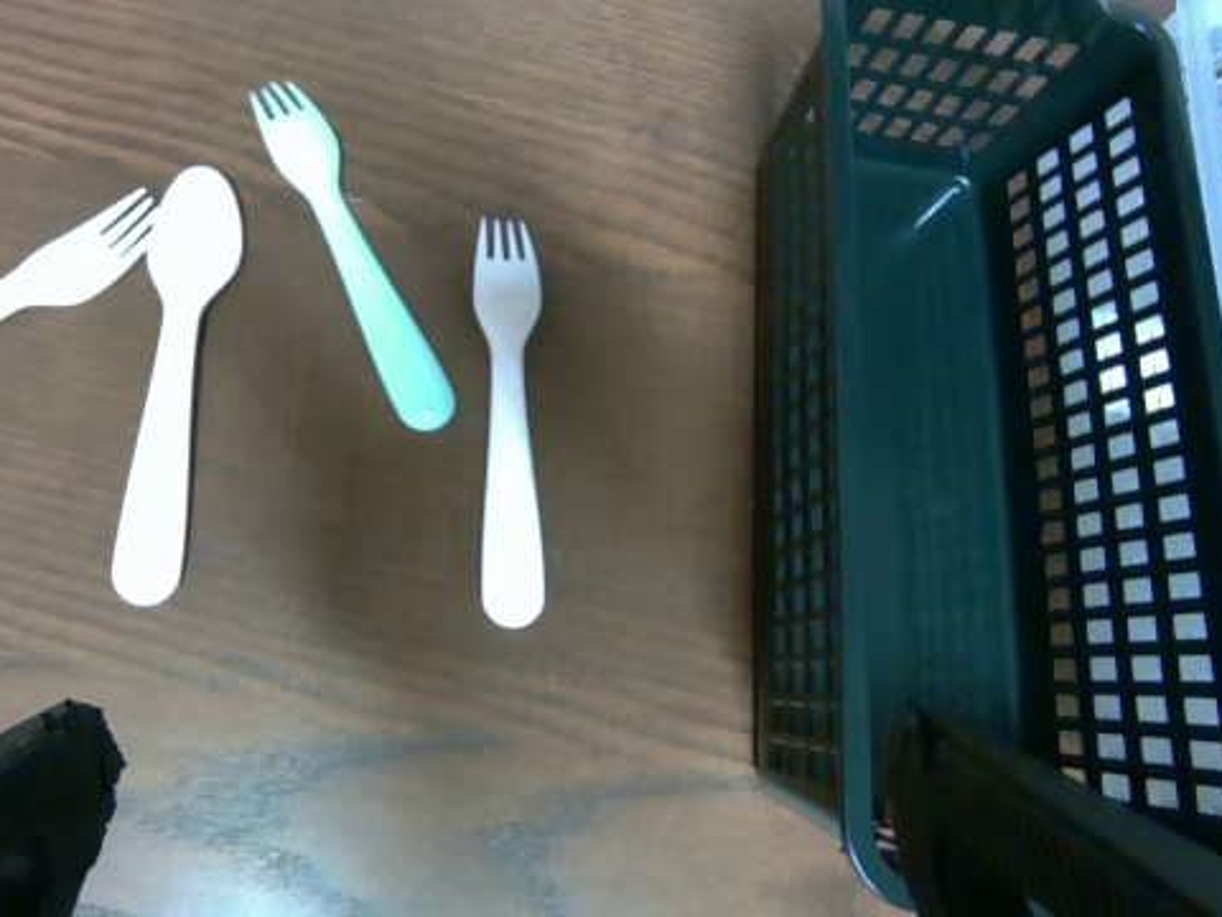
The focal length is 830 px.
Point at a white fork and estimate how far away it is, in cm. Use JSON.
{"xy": [502, 266], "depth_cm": 32.3}
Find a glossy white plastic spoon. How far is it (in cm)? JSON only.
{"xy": [197, 240], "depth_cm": 30.9}
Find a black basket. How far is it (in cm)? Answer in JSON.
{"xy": [1011, 574], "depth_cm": 31.4}
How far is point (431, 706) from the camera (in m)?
0.280
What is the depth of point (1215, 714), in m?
0.235
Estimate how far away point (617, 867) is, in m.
0.274
